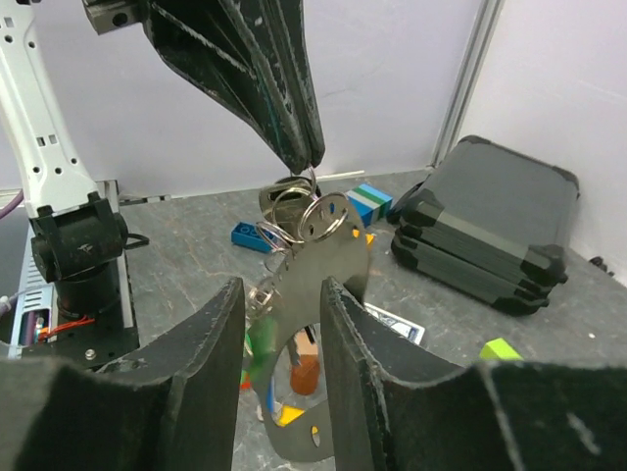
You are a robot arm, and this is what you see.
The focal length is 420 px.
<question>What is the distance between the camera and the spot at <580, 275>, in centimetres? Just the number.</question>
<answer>68.4</answer>
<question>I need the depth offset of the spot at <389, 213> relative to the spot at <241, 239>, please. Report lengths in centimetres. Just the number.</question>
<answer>11.5</answer>
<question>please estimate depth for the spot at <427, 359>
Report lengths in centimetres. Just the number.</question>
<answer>8.2</answer>
